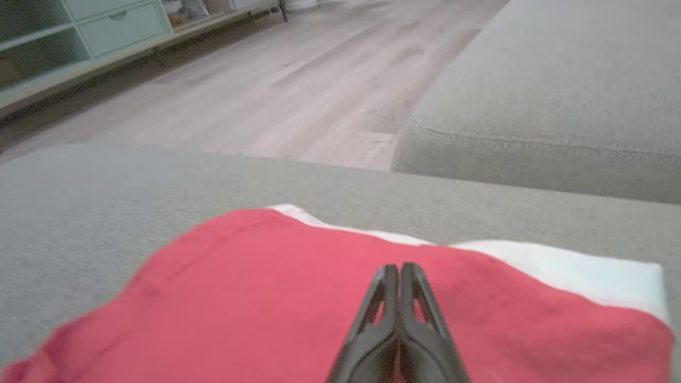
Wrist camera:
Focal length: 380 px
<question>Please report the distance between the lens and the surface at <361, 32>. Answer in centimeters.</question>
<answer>225.9 centimeters</answer>
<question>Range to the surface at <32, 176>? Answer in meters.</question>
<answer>0.366 meters</answer>
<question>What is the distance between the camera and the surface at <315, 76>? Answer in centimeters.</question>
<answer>173.1 centimeters</answer>
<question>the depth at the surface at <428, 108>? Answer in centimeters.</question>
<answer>43.0 centimeters</answer>
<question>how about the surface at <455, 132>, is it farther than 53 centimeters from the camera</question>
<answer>No</answer>
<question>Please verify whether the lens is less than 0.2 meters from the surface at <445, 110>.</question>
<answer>No</answer>
